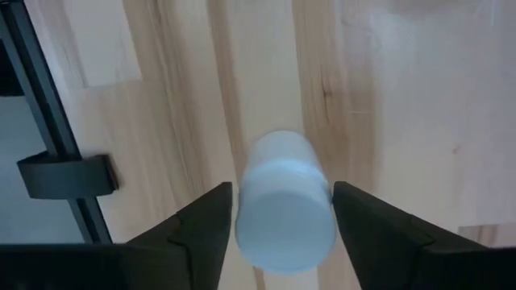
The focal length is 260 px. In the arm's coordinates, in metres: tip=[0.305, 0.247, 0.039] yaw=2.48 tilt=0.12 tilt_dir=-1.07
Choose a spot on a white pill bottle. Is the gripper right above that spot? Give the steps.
White pill bottle: pixel (285, 221)
Where the gripper would land: (284, 191)
Gap right in the image ≈ 0.001 m
Gap up in the image ≈ 0.001 m
Image right, in the arm's axes = (cos(yaw), sin(yaw)) = (cos(2.48), sin(2.48)) = (-0.789, 0.614)
Image up, in the arm's axes = (-sin(yaw), cos(yaw)) = (-0.614, -0.789)
Move = gap right · image right + gap up · image up = 0.001 · (-0.789, 0.614) + 0.001 · (-0.614, -0.789) = (-0.001, 0.000) m
Target = tip + move = (0.305, 0.247) + (-0.001, 0.000) = (0.304, 0.247) m
Length of the move = √((-0.001)² + 0.000²) = 0.001 m
Lined up (within 0.02 m)? 0.001 < 0.02, so yes
